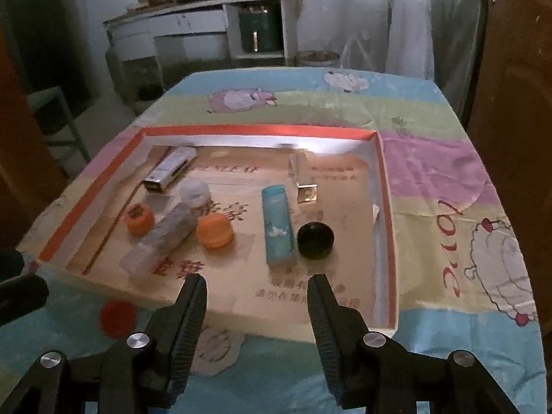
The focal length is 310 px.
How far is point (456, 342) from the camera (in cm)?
17.0
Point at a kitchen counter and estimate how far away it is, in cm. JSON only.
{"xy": [195, 18], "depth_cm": 148.9}
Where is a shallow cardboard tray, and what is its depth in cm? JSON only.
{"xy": [385, 240], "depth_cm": 22.6}
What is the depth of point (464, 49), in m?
1.049
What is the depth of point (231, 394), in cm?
16.9
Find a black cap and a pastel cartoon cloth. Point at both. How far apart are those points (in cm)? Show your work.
Black cap: at (315, 241), depth ~ 23.8 cm
Pastel cartoon cloth: at (462, 210), depth ~ 26.2 cm
Offset in the image plane ~ 16.4 cm
Depth offset = 26.2 - 23.8 = 2.4 cm
Distance = sqrt(offset in the image plane**2 + depth offset**2) = sqrt(16.4**2 + 2.4**2) = 16.6 cm
